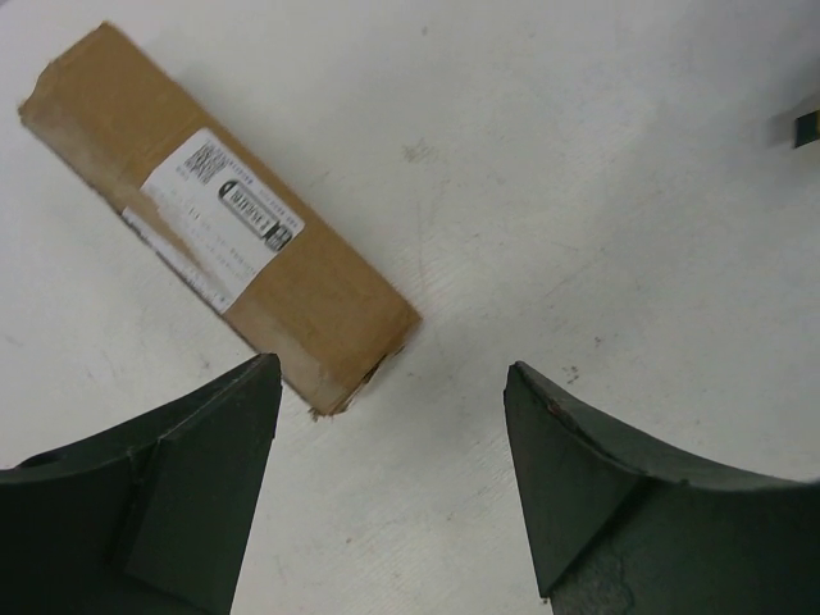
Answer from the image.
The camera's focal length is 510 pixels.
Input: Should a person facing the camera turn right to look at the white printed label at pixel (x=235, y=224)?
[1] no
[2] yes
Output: [2]
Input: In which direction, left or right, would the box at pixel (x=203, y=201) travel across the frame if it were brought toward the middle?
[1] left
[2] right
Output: [2]
